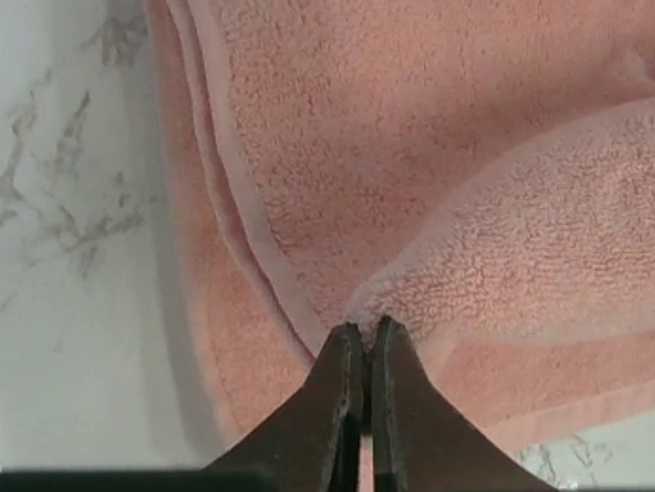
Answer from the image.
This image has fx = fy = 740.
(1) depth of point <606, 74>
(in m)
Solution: 0.253m or so.
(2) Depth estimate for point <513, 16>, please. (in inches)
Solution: Roughly 9.5in from the viewpoint.
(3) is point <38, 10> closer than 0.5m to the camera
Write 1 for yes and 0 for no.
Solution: 1
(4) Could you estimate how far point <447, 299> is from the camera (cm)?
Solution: The depth is 15.2cm.
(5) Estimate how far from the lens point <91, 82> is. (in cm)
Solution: Estimated at 21.8cm.
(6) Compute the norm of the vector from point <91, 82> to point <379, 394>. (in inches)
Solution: I get 6.0in.
